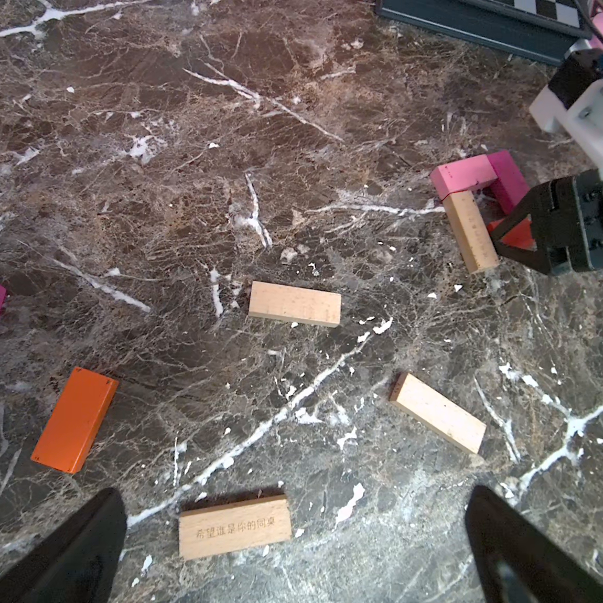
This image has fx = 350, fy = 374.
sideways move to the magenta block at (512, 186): 225 mm to the right
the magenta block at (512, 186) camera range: 357 mm
